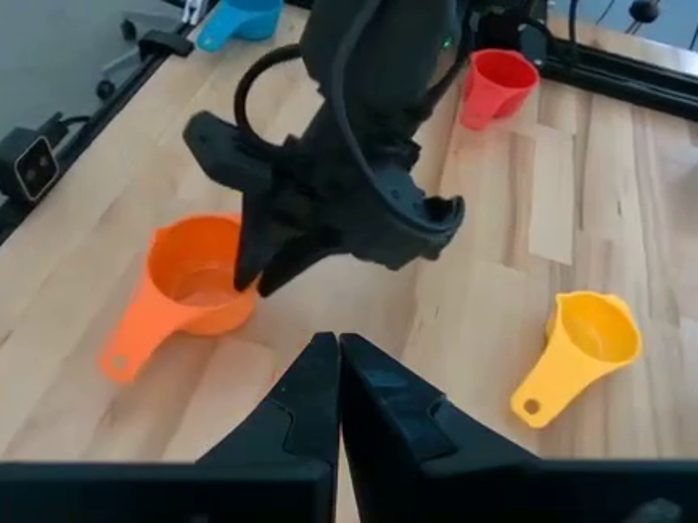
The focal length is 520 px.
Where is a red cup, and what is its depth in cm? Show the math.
Position in the image: (502, 79)
Opposite edges: (465, 84), (527, 96)
Size in pixels = √((527 − 465)² + (96 − 84)²) = 63 px
Real size ≈ 6.9 cm
Distance = focal length × real size / size in pixels = 520 × 6.9 / 63 = 57.0 cm
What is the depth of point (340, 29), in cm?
22.0
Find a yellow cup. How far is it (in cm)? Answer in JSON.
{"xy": [592, 329], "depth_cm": 42.4}
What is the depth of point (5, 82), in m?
1.806
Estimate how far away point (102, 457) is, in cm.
33.9
